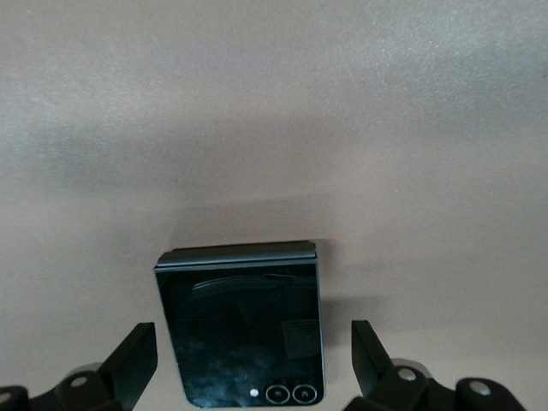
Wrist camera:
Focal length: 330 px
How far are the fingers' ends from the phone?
0.027 m.
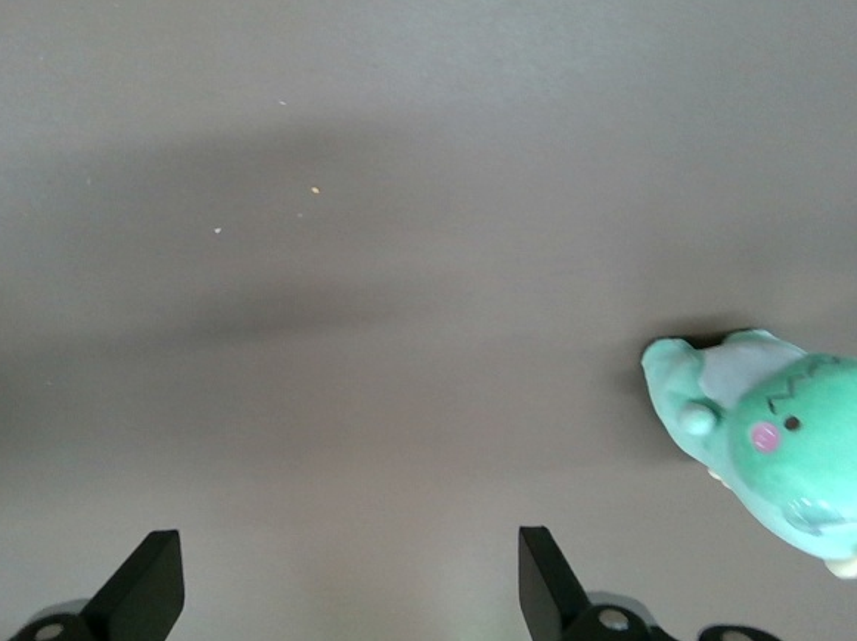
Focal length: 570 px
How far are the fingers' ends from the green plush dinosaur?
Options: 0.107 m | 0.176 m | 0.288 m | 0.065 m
0.288 m
